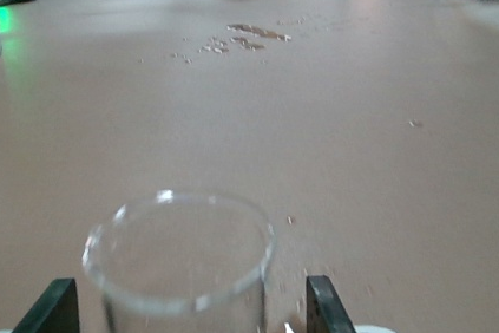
Prompt: find the forward offset of the cup at (179, 291) from the fingertips along the tool axis
[meters]
Response: 0.023 m

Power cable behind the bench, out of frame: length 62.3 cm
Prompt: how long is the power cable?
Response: 62.3 cm

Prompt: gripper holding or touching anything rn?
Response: It doesn't look like a firm grip: a clear cup is between the fingers, with a gap visible on the right side.

Prompt: What move in the plane normal to the approach direction makes the tool tip face the cup at (179, 291) head-on? [meters]
Response: left 0.007 m; down 0.013 m

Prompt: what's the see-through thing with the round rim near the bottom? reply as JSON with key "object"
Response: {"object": "clear cup"}

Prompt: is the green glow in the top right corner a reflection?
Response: The green glow is in the top left corner, not the top right, and it looks like a light with its reflection on the surface.

